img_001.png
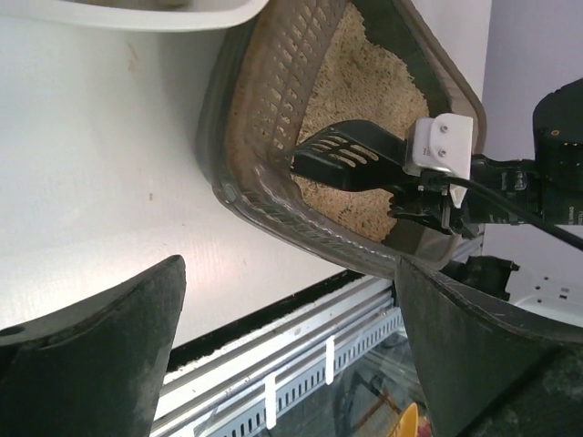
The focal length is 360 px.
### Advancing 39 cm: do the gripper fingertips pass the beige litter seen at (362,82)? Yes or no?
Yes.

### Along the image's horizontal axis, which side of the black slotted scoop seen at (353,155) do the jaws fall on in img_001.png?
Left.

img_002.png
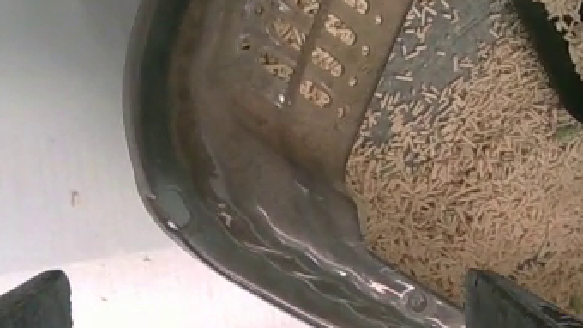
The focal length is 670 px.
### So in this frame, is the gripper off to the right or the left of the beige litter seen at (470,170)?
Left.

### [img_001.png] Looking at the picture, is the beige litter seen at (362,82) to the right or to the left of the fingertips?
Right.

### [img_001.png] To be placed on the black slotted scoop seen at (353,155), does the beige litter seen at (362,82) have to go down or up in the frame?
Down.

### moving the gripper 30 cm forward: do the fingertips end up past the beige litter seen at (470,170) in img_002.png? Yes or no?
Yes.

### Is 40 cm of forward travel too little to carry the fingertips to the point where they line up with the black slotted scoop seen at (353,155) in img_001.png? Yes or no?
No.

